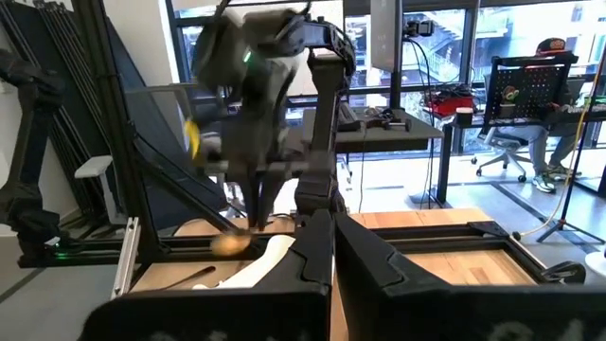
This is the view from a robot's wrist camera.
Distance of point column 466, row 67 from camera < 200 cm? No.
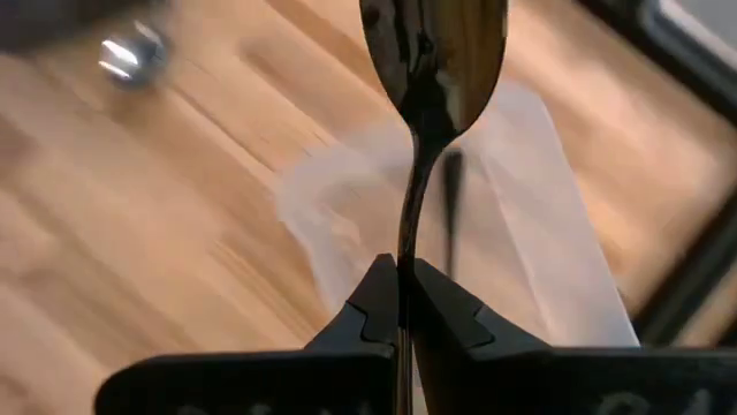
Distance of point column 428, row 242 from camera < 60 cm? Yes.
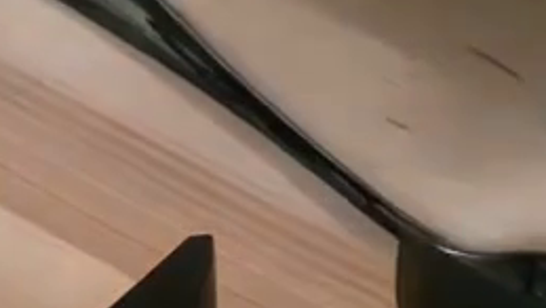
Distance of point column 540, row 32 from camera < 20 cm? Yes.
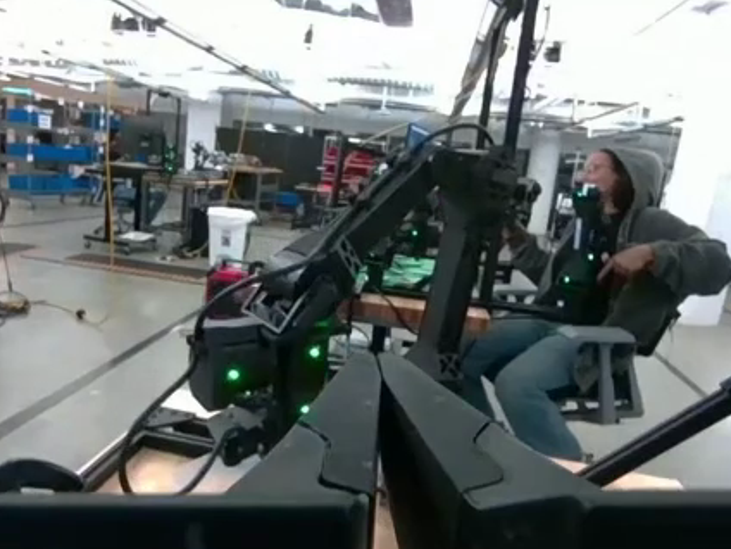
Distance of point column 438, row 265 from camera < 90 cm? Yes.
